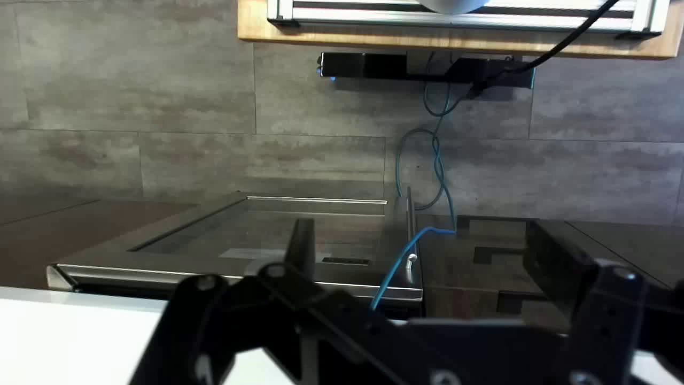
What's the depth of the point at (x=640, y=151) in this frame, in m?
The camera is 1.232 m from the point at (x=640, y=151).
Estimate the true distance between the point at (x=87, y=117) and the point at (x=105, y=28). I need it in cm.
33.8 cm or so.
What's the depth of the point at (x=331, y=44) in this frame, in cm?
About 58.2 cm.
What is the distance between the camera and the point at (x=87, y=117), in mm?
Looks like 1487 mm.
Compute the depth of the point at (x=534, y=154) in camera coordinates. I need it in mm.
Roughly 1279 mm from the viewpoint.
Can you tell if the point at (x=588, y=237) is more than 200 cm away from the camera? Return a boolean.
false
